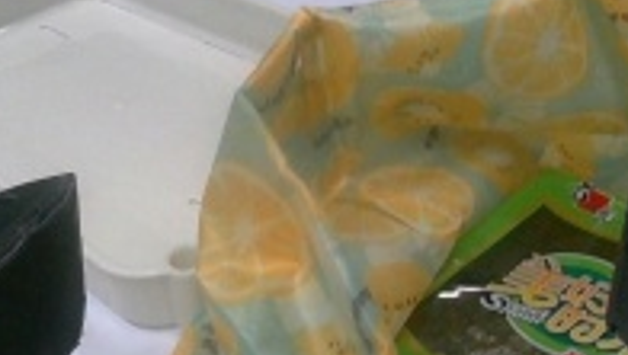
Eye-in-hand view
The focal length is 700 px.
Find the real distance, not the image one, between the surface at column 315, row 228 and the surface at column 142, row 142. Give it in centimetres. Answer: Roughly 21.7 centimetres.
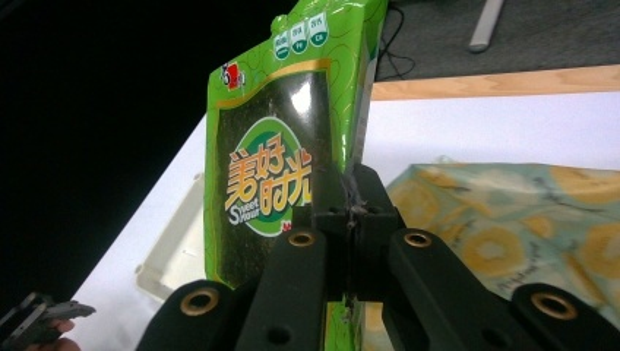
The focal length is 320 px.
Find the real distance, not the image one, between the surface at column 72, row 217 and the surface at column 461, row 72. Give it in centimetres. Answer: Roughly 149.5 centimetres.
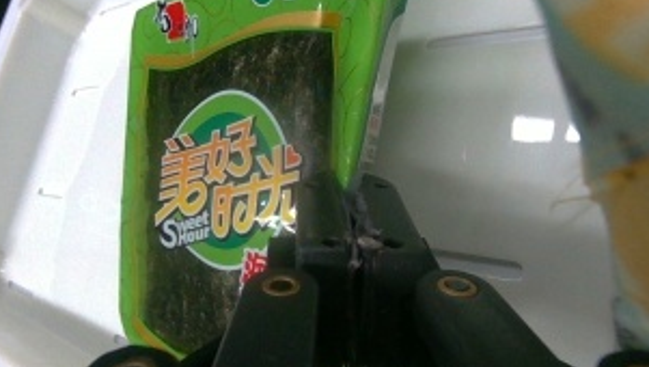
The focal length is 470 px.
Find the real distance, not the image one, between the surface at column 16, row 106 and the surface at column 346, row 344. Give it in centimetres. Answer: Roughly 27.7 centimetres.
